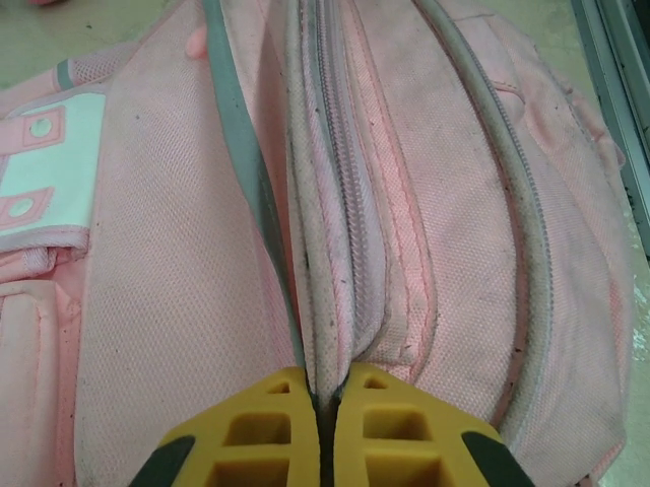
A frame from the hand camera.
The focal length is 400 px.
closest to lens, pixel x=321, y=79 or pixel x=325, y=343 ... pixel x=325, y=343
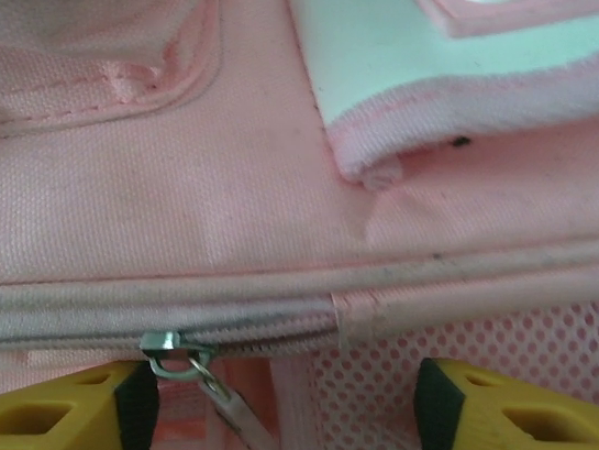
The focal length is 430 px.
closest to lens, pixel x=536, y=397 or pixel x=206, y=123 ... pixel x=536, y=397
